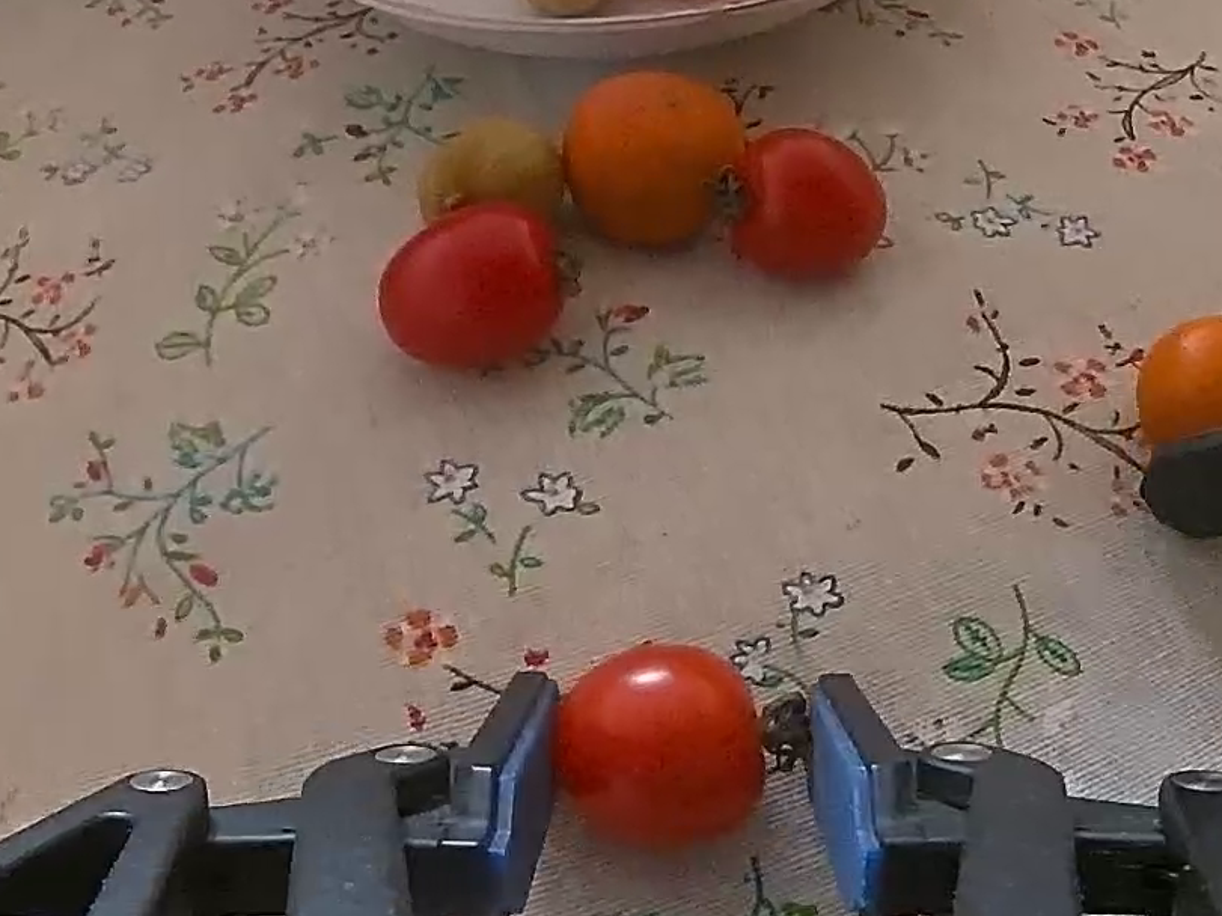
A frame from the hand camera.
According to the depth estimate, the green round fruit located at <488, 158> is 209 millimeters from the camera.
